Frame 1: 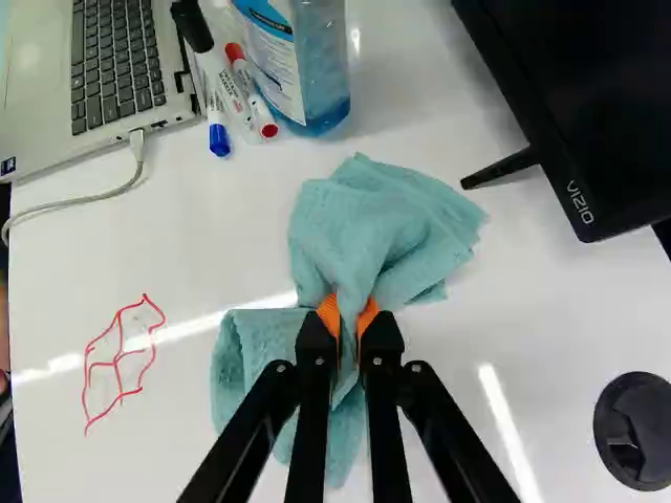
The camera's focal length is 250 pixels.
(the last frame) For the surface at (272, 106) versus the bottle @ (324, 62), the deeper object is the surface at (272, 106).
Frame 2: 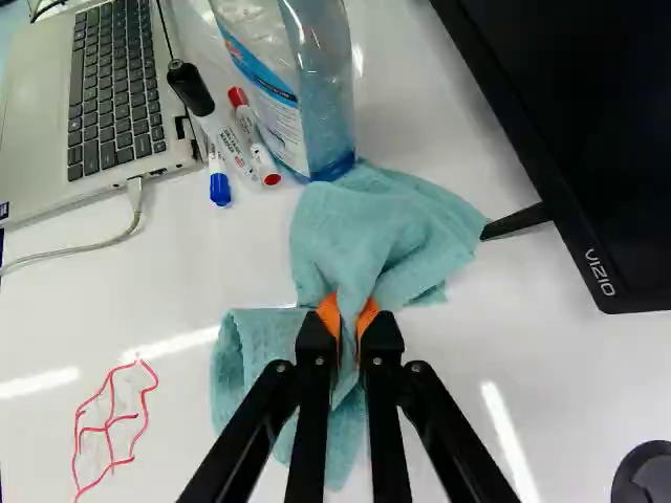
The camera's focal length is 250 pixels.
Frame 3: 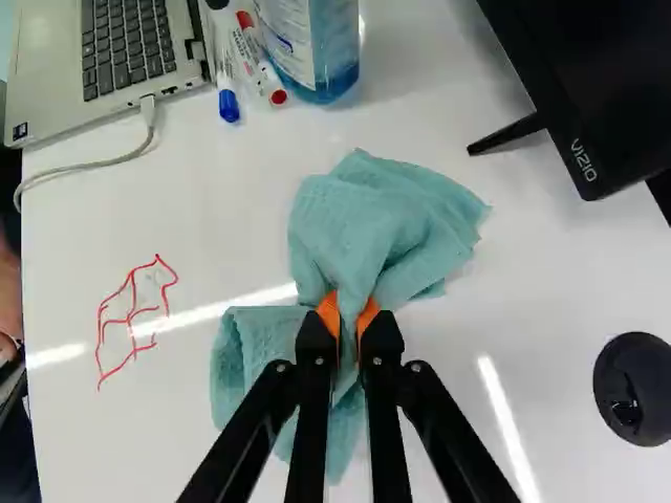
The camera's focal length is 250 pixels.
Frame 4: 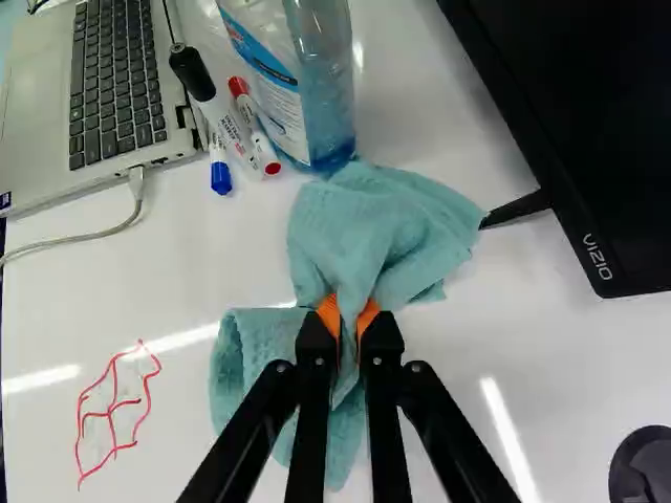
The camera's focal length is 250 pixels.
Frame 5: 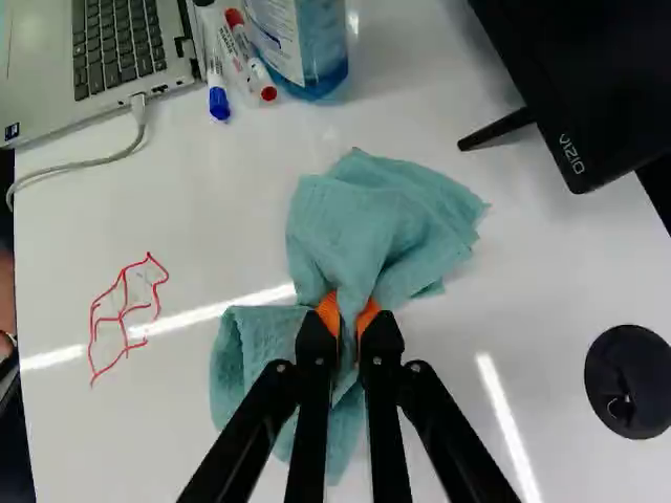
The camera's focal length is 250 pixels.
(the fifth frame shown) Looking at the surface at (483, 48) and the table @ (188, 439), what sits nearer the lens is the table @ (188, 439).
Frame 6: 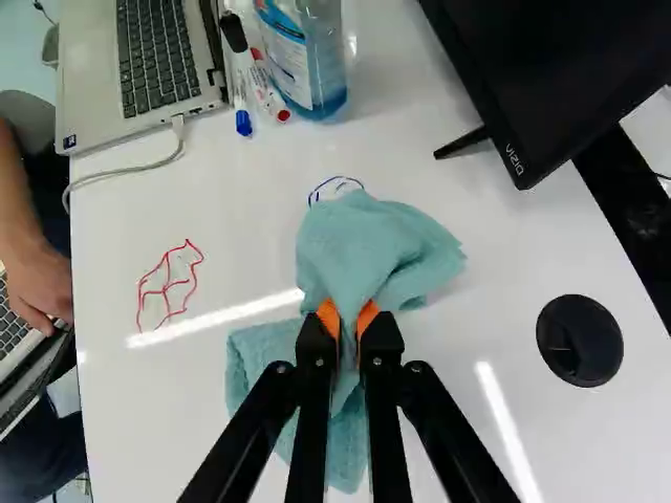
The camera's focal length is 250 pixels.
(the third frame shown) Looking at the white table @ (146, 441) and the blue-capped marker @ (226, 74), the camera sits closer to the white table.
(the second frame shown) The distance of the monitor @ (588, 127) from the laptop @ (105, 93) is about 0.441 m.
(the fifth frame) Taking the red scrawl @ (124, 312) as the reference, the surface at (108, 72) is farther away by 0.034 m.
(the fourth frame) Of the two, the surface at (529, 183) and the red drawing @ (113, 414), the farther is the surface at (529, 183).
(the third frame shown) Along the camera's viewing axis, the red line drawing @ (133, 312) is 0.218 m out.
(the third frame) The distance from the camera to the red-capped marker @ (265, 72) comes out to 0.245 m.
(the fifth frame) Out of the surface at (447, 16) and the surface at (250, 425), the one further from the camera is the surface at (447, 16).
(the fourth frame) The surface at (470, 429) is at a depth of 0.096 m.
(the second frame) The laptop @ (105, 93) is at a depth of 0.265 m.
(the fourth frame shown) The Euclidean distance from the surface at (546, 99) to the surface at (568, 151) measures 0.041 m.
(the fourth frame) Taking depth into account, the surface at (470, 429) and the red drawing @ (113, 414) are 0.265 m apart.
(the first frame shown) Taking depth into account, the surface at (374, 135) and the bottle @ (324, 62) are 0.086 m apart.
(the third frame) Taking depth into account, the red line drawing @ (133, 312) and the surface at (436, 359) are 0.263 m apart.
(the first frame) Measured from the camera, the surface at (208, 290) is 0.221 m away.
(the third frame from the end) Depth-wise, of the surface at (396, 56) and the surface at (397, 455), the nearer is the surface at (397, 455).
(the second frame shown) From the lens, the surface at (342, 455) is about 0.177 m away.
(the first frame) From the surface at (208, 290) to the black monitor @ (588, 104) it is 0.310 m.
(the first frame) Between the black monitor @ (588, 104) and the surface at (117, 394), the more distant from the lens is the surface at (117, 394).
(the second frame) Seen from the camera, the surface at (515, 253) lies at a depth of 0.225 m.
